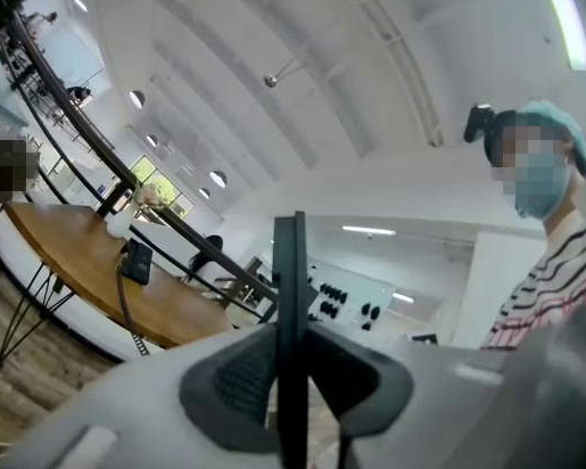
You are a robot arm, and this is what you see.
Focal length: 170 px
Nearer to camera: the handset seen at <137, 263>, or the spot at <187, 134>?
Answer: The handset seen at <137, 263> is in front.
